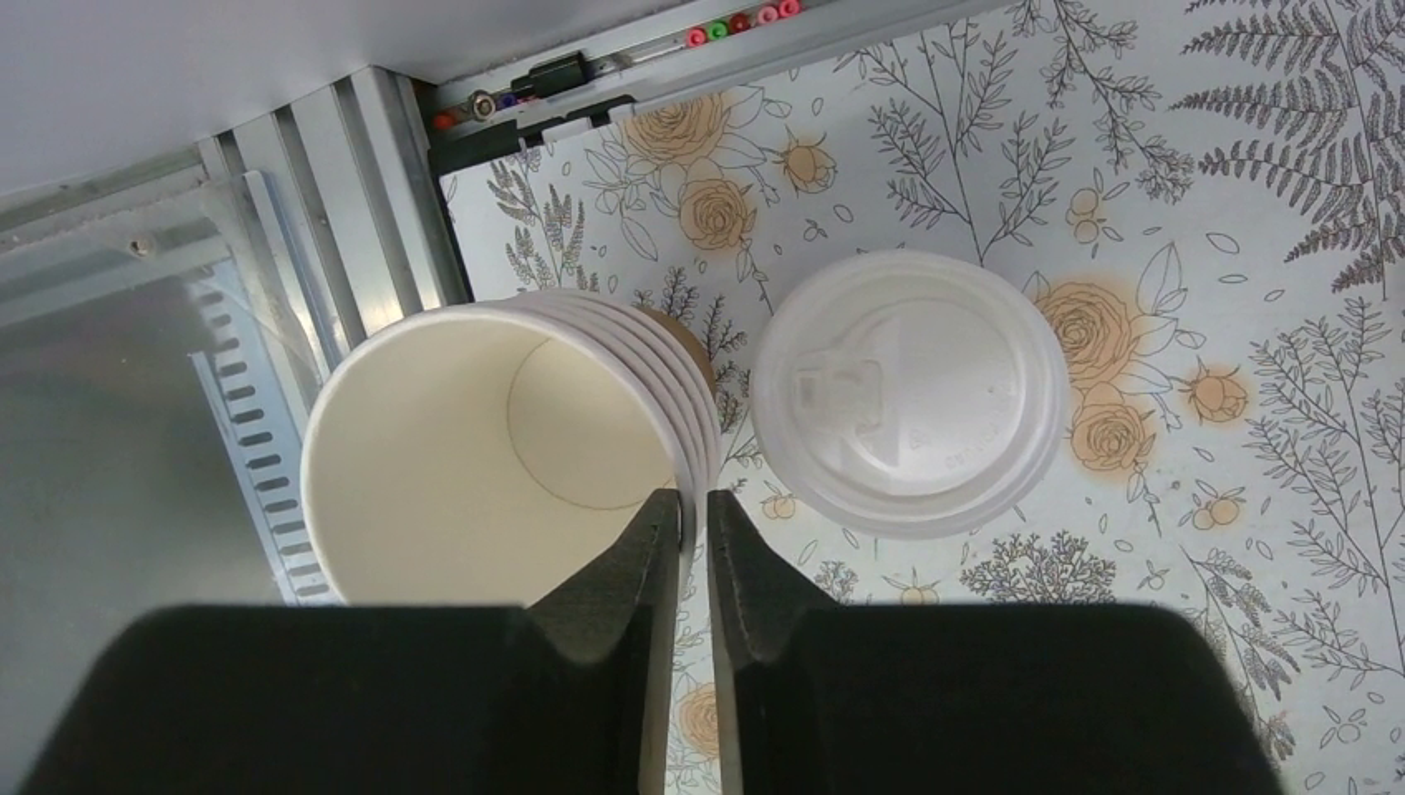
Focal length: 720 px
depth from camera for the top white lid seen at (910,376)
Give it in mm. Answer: 228
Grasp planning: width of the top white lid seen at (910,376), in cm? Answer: 9
